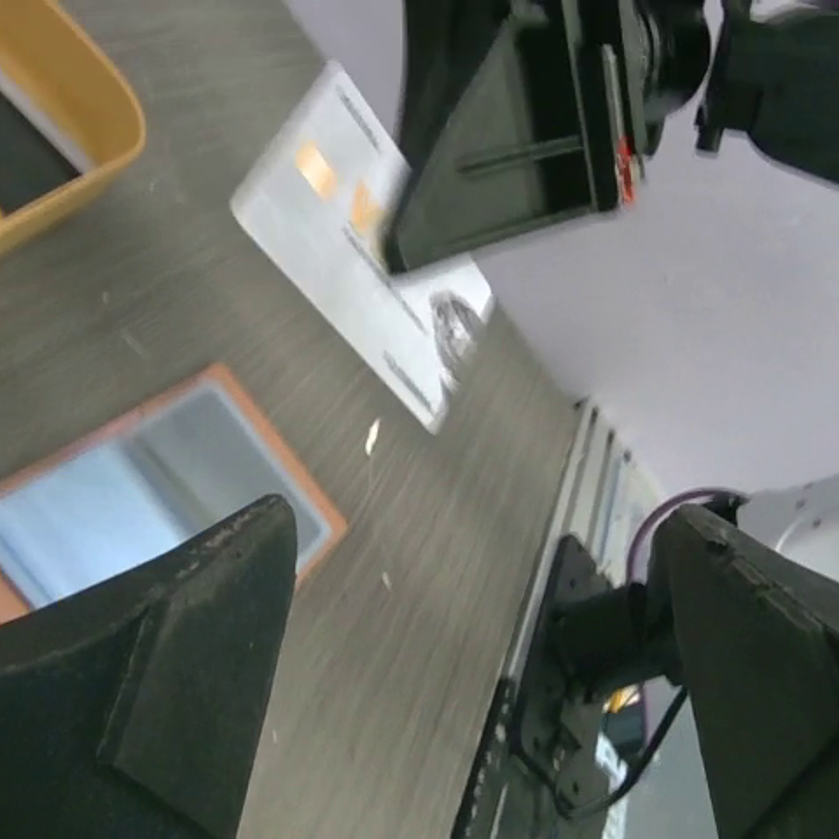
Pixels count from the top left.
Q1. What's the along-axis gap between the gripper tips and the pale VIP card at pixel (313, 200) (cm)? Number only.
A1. 7.4

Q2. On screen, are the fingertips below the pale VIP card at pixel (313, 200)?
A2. yes

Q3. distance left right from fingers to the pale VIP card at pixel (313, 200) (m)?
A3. left: 0.040

